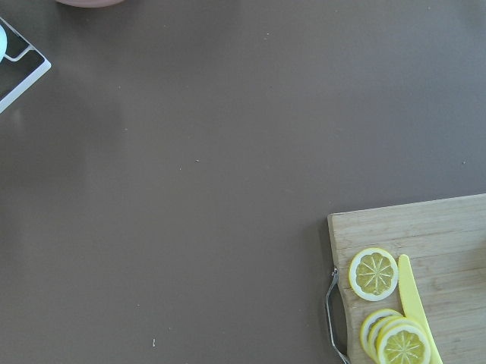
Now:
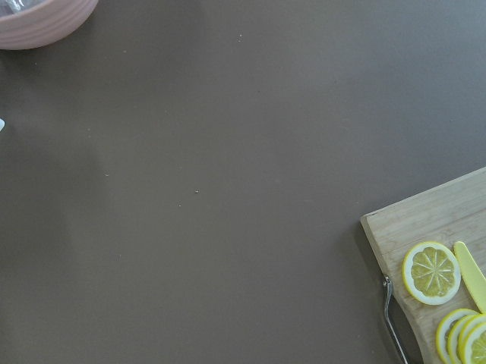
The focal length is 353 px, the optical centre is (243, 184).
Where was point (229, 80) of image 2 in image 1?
[247, 72]
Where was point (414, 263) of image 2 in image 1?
[361, 263]
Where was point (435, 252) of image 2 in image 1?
[381, 258]
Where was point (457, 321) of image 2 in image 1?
[383, 317]
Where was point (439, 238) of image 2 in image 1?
[388, 248]
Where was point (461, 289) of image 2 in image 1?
[394, 293]
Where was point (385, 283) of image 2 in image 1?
[333, 273]
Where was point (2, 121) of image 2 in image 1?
[49, 64]
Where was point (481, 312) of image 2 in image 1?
[405, 316]
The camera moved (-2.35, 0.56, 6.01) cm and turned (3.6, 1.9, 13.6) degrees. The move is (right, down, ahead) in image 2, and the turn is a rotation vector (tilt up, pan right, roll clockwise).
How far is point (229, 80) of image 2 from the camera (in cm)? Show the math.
Match in image 1: (247, 72)
Lens distortion: small
With the camera's turn undone = (247, 72) rotated by (-3.6, -1.9, -13.6) degrees = (212, 99)
Disparity in y = 99 - 80 = 19 px
Pixels from centre = 99 - 184 = -85 px
Depth = (focal length * move down - pixels from centre * move ahead) / disparity = (353 * 0.56 - (-85) * 6.01) / 19 = (197.68 - (-510.85)) / 19 = 708.53 / 19 = 37.3 cm
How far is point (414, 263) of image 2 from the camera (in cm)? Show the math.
Match in image 1: (361, 263)
Lens distortion: small
With the camera's turn undone = (361, 263) rotated by (-3.6, -1.9, -13.6) degrees = (368, 257)
Disparity in x = 368 - 414 = -46 px
Pixels from centre = 368 - 243 = 125 px
Depth = (focal length * move right - pixels from centre * move ahead) / disparity = (353 * (-2.35) - 125 * 6.01) / (-46) = (-829.55 - 751.25) / (-46) = -1580.8 / (-46) = 34.4 cm
